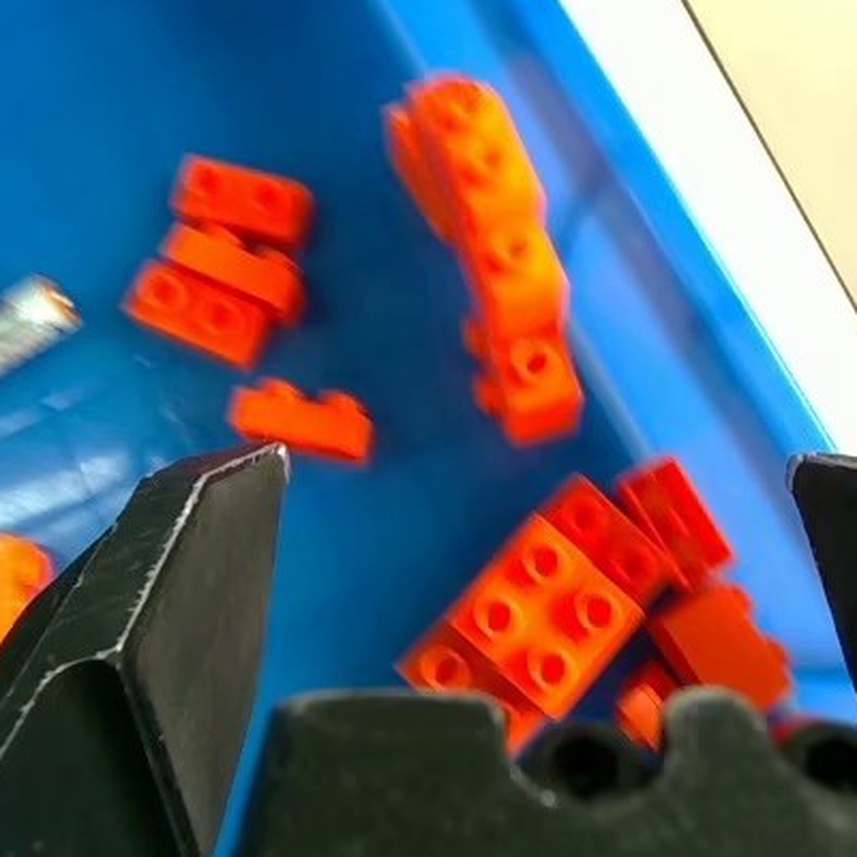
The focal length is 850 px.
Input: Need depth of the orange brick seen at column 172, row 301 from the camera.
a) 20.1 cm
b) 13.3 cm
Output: a)
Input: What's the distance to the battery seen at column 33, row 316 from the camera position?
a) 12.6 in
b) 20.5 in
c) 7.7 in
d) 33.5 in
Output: c)
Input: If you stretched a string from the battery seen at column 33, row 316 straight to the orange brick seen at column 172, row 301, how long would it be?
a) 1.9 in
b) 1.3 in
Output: b)
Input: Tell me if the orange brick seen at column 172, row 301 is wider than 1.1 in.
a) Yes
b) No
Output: b)
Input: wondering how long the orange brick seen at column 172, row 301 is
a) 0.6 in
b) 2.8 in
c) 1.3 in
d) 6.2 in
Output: c)
